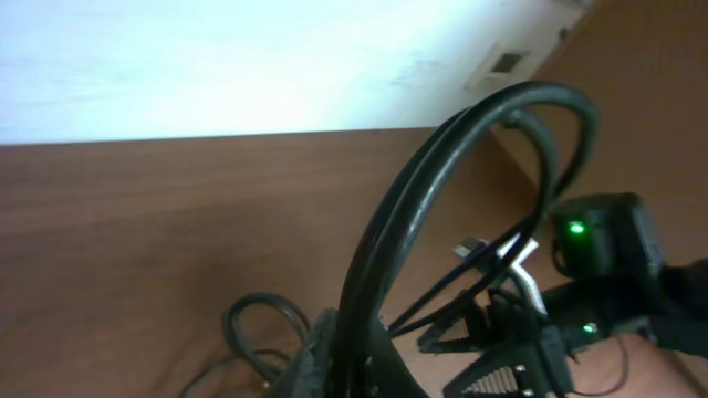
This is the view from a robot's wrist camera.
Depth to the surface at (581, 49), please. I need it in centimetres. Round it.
88 cm

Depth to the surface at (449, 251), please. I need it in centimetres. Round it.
71 cm

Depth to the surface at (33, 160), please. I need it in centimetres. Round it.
50 cm

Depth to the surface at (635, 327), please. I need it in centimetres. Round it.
30 cm

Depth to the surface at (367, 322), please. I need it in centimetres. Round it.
7 cm

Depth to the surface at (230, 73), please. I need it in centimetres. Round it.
57 cm

